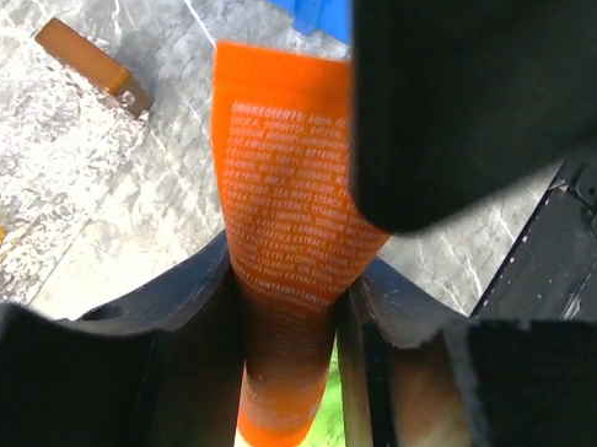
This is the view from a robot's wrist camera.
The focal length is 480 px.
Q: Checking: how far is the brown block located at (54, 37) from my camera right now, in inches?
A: Close to 11.3 inches.
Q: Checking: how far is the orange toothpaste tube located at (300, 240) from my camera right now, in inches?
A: Close to 3.6 inches.
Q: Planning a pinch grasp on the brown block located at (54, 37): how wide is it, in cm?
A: Approximately 1.8 centimeters.
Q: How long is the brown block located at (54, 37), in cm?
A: That's around 8.3 centimeters.
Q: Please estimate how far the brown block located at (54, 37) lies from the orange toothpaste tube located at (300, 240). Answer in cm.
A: I'd say 26.7 centimeters.
